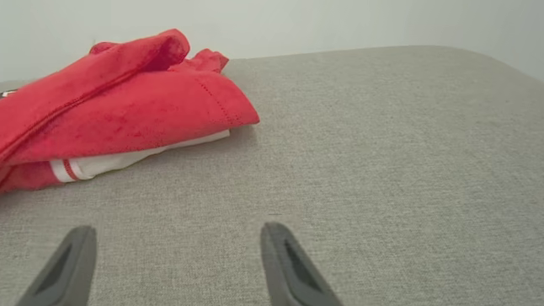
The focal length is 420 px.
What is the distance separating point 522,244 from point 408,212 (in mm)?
57

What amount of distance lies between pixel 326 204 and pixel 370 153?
2.57 inches

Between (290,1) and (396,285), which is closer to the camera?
(396,285)

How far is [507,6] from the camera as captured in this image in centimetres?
73.5

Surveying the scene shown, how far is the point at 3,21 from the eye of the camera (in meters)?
0.593

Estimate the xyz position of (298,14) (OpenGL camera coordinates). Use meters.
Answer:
(0.035, 0.205, -0.679)

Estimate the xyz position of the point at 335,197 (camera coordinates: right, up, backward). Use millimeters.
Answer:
(37, -27, -255)

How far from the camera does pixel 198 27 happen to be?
65.5 cm

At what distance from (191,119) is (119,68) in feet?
0.191

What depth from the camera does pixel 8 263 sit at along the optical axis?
0.193 meters

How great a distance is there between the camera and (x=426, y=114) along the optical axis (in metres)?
0.355

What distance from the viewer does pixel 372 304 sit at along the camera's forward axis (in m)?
0.193

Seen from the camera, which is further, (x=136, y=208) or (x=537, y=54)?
(x=537, y=54)

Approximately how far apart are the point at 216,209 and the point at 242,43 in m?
0.486

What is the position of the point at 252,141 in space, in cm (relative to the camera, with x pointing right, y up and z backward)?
(-1.5, 0.8, -30.3)

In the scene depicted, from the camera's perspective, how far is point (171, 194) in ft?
0.811

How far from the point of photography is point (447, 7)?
717 mm

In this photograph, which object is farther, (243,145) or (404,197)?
(243,145)

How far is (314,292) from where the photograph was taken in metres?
0.087

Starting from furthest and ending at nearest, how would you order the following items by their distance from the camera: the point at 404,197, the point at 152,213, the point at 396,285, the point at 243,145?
the point at 243,145 → the point at 404,197 → the point at 152,213 → the point at 396,285

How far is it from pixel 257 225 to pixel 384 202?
0.254 feet

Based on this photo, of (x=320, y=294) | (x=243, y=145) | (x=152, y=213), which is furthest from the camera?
(x=243, y=145)

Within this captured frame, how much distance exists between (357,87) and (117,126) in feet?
0.762
